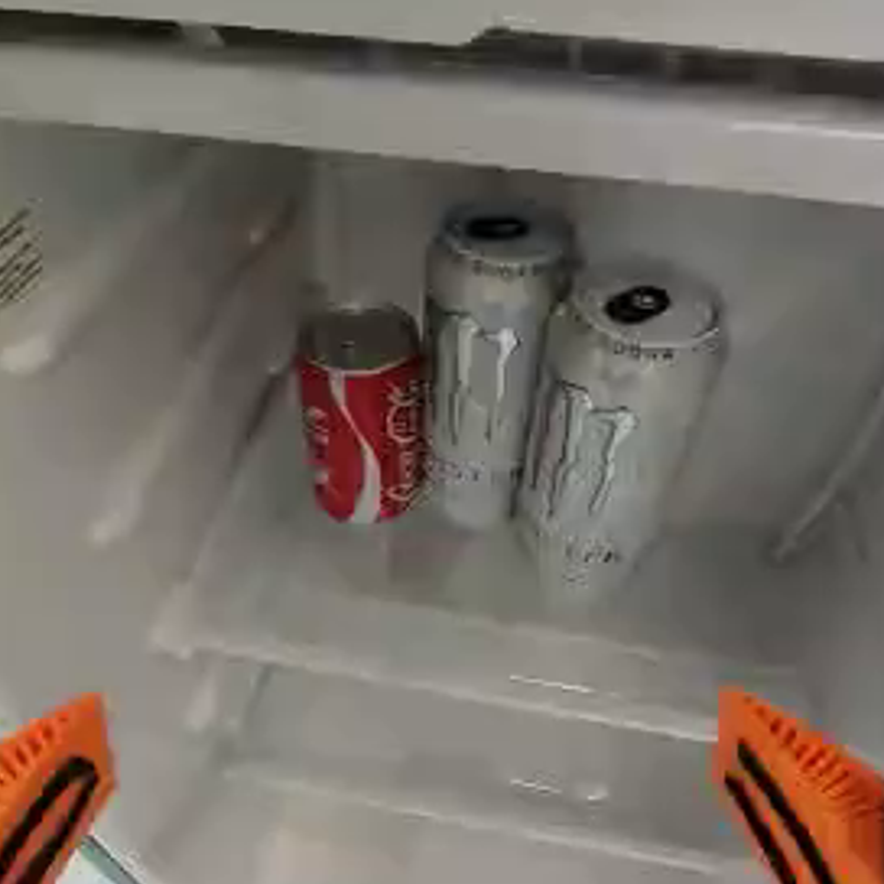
Q: Which one's nearer, the red can at (362,349) or the silver can at (498,264)?
A: silver can
Q: How long is the red can at (362,349) from one end to the other (centimetres)? Just the number.
A: 10.4
Q: How wide must the gripper open to fit around the red can at (362,349) (centimetres)? Just the number.
A: 5.3
